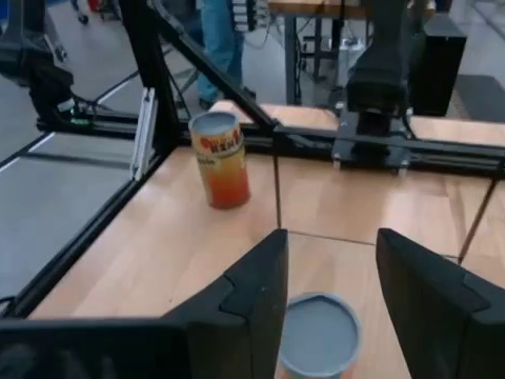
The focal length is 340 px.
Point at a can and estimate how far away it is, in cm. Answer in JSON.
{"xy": [216, 133], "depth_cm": 41.6}
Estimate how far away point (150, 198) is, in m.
0.515
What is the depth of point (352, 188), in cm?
53.0
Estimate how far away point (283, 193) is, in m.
0.525
